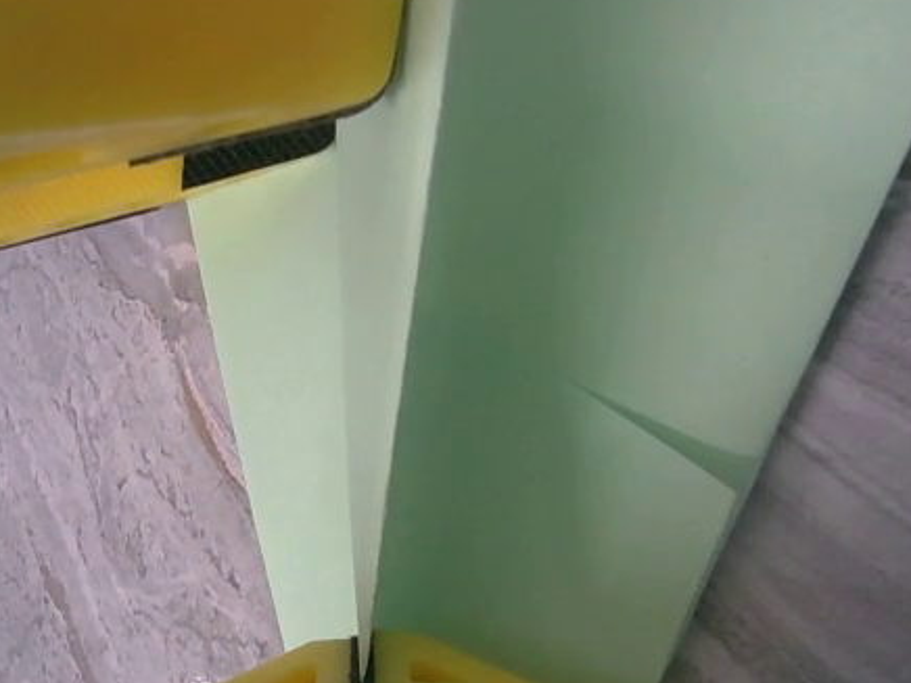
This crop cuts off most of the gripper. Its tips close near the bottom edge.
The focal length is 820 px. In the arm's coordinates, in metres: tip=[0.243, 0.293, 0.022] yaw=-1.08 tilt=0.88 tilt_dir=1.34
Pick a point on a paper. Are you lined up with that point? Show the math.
Paper: at (623, 287)
Where the gripper would land if lowered straight down: (409, 663)
Offset right in the image: about 0.031 m
Offset up in the image: about 0.041 m
Image right, in the arm's axes = (cos(yaw), sin(yaw)) = (cos(-1.08), sin(-1.08)) = (0.471, -0.882)
Image up, in the arm's axes = (-sin(yaw), cos(yaw)) = (0.882, 0.471)
Move = offset right * image right + offset up * image up = 0.031 * (0.471, -0.882) + 0.041 * (0.882, 0.471) = (0.051, -0.008) m
Target = tip + move = (0.243, 0.293) + (0.051, -0.008) = (0.294, 0.285) m
Distance to move = sqrt(0.051^2 + (-0.008)^2) = 0.052 m
Lined up (within 0.02 m)? 0.052 >= 0.02, so no
